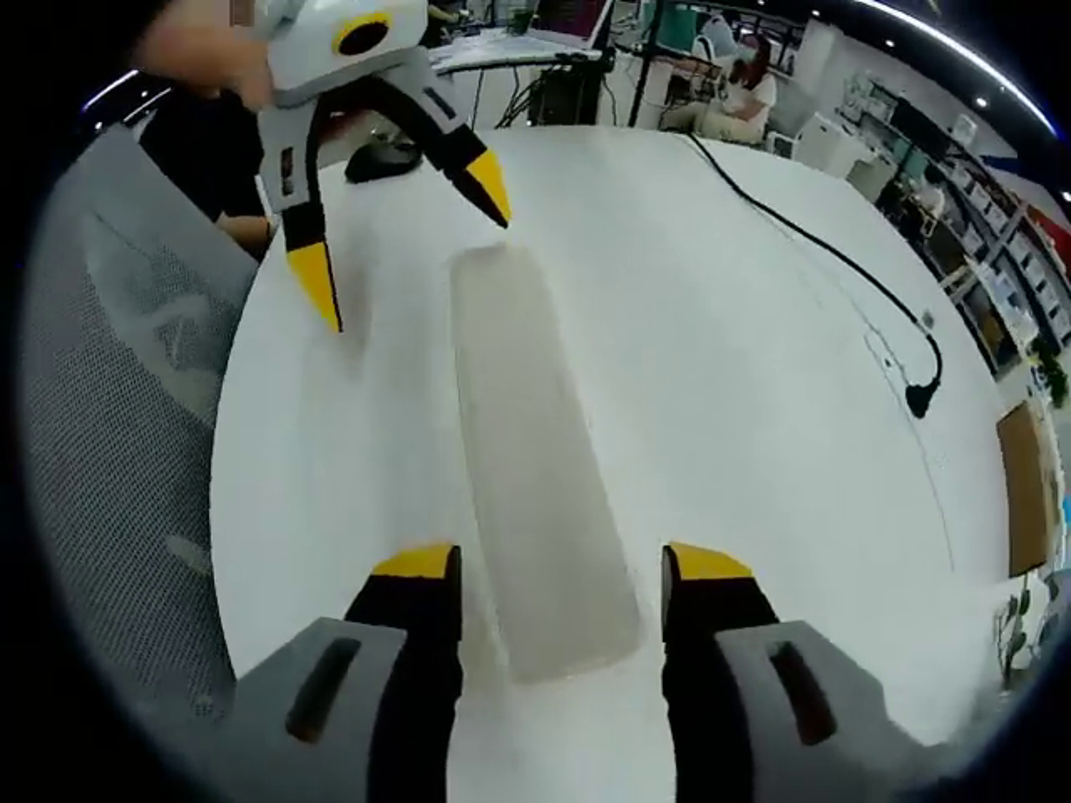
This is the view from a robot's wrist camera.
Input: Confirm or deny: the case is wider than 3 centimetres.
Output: yep
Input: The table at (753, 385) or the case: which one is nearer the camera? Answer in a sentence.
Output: For the table versus the case, closer to the camera is the case.
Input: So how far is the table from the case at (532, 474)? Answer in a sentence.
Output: The vector from the table to the case has a length of 15.9 centimetres.
